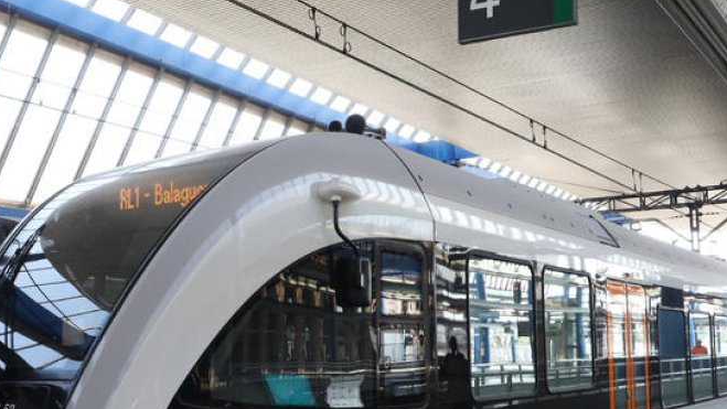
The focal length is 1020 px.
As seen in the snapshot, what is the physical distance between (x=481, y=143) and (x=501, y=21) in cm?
1839

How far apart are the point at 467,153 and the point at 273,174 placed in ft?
87.5

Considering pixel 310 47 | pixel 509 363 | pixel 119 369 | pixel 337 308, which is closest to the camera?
pixel 119 369

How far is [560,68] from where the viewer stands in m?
19.1

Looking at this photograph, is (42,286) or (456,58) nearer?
(42,286)

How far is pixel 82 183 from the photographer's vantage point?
23.5 feet

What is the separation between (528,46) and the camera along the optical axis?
17905 mm

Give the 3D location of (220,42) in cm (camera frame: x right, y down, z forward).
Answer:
(-257, -291, 1843)

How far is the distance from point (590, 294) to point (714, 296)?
5.49m

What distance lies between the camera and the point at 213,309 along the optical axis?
5.71m

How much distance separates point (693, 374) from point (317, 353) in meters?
8.47

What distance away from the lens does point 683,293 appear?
13279 mm

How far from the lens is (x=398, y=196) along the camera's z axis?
7.13 meters

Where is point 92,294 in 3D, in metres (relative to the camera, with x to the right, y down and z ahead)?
(-1.56, 0.52, 5.92)

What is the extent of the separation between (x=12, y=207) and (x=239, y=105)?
7325mm

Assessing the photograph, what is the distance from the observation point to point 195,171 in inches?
254

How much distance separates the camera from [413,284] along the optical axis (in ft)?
23.3

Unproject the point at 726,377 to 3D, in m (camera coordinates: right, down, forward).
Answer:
(5.37, 2.56, 15.02)

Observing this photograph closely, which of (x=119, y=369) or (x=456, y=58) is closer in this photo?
(x=119, y=369)

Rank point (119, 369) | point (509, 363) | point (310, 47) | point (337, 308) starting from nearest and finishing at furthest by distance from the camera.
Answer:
point (119, 369) → point (337, 308) → point (509, 363) → point (310, 47)

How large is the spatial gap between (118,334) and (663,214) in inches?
1427

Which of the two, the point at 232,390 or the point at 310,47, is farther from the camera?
the point at 310,47

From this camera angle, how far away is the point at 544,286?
9100 millimetres
